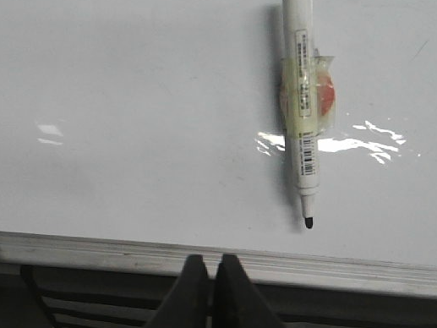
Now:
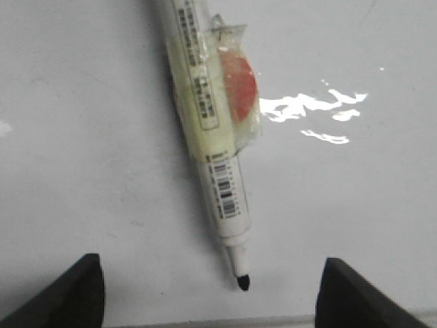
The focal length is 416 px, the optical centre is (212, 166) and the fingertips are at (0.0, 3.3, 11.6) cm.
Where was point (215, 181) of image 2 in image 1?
[302, 150]
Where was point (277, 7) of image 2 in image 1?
[354, 48]
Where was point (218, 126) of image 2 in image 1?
[310, 115]
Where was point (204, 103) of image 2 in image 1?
[303, 100]
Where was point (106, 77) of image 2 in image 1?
[237, 81]
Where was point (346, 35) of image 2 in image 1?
[397, 70]
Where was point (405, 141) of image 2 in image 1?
[430, 144]
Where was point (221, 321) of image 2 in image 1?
[287, 254]
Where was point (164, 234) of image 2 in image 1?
[257, 187]
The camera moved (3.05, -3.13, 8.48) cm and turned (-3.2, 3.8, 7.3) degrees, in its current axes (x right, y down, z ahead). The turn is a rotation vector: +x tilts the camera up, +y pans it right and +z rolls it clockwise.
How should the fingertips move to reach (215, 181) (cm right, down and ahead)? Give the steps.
Match in image 1: (302, 150)
Lens distortion: small
Corrected for the turn = (302, 150) rotated by (3.2, -3.8, -7.3) degrees = (270, 118)
Parallax in y = 118 - 181 = -63 px
Pixels from centre = 118 - 166 = -48 px
Depth = (focal length × move down - pixels from centre × move ahead) / parallax = (416 × (-3.13) - (-48) × 8.48) / (-63) = (-1302.08 - (-407.04)) / (-63) = -895.04 / (-63) = 14.2 cm
Right of the camera = (x - centre x) × depth / focal length = (215 - 212) × 14.2 / 416 = 0.1 cm
Down from the camera = (y - centre y) × depth / focal length = (181 - 166) × 14.2 / 416 = 0.5 cm
Offset = (right, down, depth) - fingertips = (0.1, 0.5, 14.2) - (0.0, 3.3, 11.6) = (0.1, -2.8, 2.6) cm
Would closing now pinch that exact spot? no
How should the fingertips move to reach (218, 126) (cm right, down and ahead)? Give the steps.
Match in image 1: (310, 115)
Lens distortion: small
Corrected for the turn = (310, 115) rotated by (3.2, -3.8, -7.3) degrees = (273, 82)
Parallax in x = 273 - 218 = 55 px
Pixels from centre = 273 - 212 = 61 px
Depth = (focal length × move right - pixels from centre × move ahead) / parallax = (416 × 3.05 - 61 × 8.48) / 55 = (1268.8 - 517.28) / 55 = 751.52 / 55 = 13.7 cm
Right of the camera = (x - centre x) × depth / focal length = (218 - 212) × 13.7 / 416 = 0.2 cm
Down from the camera = (y - centre y) × depth / focal length = (126 - 166) × 13.7 / 416 = -1.3 cm
Offset = (right, down, depth) - fingertips = (0.2, -1.3, 13.7) - (0.0, 3.3, 11.6) = (0.2, -4.6, 2.1) cm
Would closing now pinch that exact spot? no
